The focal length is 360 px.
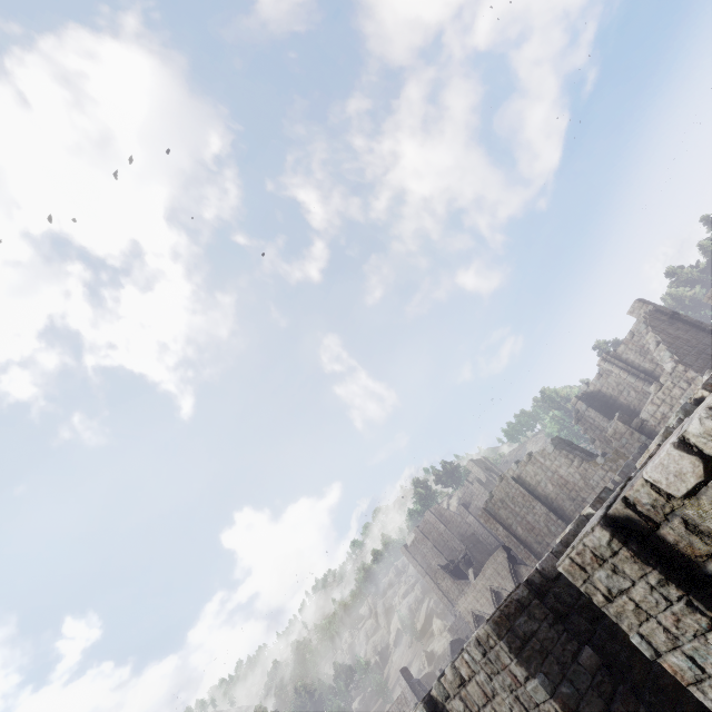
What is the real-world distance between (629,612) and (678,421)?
12.9 ft

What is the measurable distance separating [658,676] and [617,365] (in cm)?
2859

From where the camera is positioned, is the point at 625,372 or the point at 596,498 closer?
the point at 596,498

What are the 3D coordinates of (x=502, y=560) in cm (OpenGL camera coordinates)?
(1320, -1842, -3212)

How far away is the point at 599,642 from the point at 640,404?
29.1 meters

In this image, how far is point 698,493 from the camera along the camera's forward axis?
3.85 meters

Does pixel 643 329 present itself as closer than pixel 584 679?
No

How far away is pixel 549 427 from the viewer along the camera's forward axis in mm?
64062

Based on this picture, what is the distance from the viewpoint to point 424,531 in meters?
61.9

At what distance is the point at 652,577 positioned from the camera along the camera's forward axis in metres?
4.24

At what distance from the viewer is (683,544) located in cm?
412

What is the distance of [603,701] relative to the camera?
20.0 ft

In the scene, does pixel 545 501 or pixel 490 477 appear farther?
pixel 490 477

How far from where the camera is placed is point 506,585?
105 ft

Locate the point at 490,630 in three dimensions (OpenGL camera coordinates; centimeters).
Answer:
(257, -525, -681)

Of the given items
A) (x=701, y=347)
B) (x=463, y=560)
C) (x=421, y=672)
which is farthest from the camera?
(x=421, y=672)

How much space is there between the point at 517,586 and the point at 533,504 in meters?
24.2

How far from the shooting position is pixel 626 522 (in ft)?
15.0

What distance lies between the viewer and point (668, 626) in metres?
4.27

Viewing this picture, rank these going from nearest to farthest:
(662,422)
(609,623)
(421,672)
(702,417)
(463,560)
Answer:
(702,417), (609,623), (662,422), (463,560), (421,672)

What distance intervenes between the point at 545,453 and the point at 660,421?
7.81 meters

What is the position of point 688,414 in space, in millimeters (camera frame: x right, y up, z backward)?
(6402, -1126, -6863)

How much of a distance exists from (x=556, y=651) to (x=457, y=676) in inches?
123
